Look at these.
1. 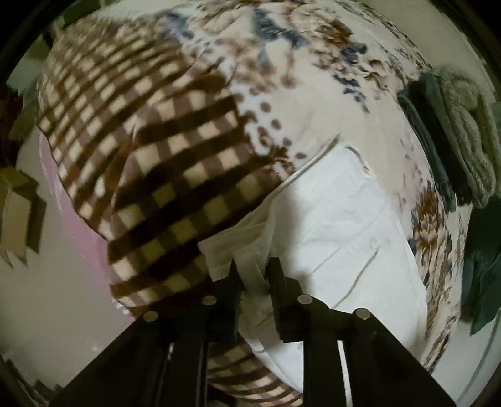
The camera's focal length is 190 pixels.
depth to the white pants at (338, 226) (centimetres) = 15.1
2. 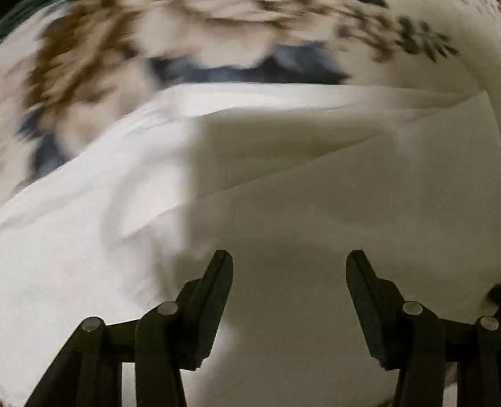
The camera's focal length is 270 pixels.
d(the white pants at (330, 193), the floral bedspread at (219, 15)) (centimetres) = 16.5
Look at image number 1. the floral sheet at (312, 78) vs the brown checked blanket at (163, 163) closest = brown checked blanket
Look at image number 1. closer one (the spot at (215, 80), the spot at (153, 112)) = spot at (153, 112)
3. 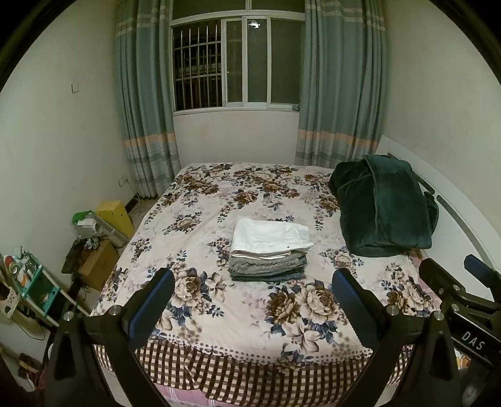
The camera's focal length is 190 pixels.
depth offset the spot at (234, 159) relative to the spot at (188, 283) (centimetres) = 84.6
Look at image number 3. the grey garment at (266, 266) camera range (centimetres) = 48.7
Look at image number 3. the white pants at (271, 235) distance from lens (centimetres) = 51.8
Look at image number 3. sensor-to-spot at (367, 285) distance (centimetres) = 51.0
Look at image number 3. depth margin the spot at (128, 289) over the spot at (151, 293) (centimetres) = 39.7
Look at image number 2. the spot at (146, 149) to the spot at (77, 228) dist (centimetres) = 7.7
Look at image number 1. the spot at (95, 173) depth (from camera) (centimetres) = 11.8
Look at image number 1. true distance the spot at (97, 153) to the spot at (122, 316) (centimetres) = 15.4
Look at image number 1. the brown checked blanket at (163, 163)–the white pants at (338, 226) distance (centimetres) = 14.8
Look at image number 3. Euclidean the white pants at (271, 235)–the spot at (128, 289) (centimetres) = 49.0
